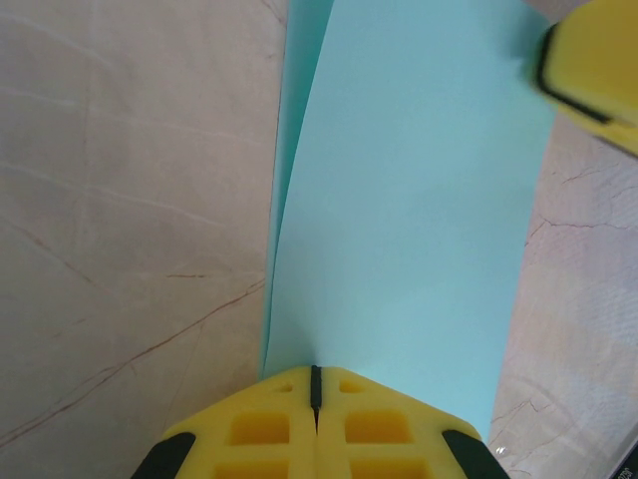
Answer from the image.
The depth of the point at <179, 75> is 6cm.
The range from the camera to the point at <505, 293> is 14cm.
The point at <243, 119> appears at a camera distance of 7cm.
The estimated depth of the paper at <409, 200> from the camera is 10cm.
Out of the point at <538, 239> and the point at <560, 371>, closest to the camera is the point at <538, 239>.
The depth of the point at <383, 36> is 8cm.
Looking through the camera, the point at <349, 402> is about 7cm away.
